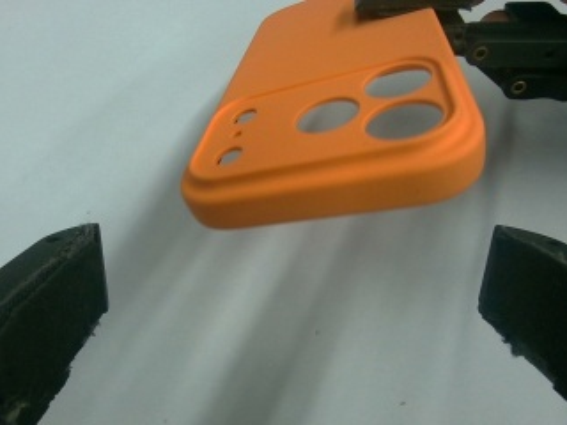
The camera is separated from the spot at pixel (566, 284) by 7.1 centimeters.
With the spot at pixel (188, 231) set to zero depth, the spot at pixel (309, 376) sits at -2.6 centimeters.
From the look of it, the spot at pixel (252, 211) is 9.6 centimeters from the camera.
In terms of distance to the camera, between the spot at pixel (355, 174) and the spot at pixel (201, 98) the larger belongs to the spot at pixel (201, 98).
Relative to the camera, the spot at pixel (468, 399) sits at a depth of 17.4 centimeters.
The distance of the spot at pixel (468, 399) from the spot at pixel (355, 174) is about 14.2 centimeters.
